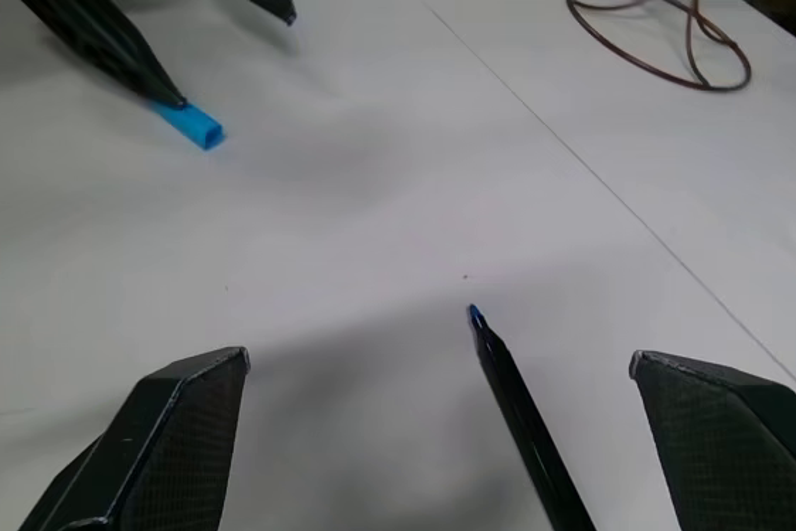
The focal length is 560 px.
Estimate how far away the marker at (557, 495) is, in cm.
18.7
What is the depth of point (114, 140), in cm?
23.1
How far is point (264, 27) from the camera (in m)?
0.32
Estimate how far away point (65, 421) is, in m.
0.16
